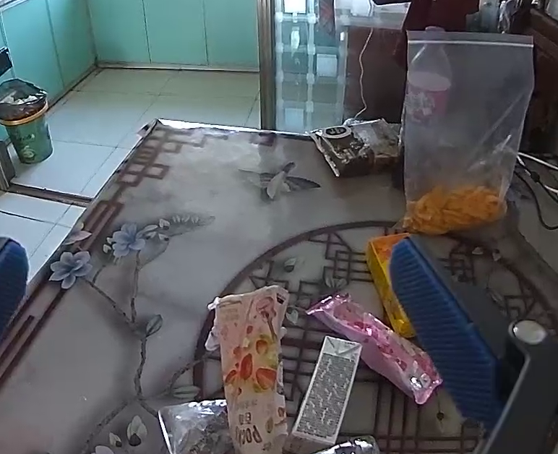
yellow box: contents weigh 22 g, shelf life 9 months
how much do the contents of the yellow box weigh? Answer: 22 g
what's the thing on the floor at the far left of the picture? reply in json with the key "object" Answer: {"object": "trash can"}
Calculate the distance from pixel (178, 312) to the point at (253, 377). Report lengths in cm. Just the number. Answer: 17.4
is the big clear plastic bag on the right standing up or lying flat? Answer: standing up
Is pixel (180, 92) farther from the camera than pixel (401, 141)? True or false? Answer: True.
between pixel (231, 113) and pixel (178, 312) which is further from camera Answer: pixel (231, 113)
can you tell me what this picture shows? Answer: a robot gripper's blue-padded fingers reach over a table with a floral and bird design, holding snack packages, a small box and a clear bag of orange food, with a tiled floor behind it.
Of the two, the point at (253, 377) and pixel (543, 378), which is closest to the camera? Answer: pixel (543, 378)
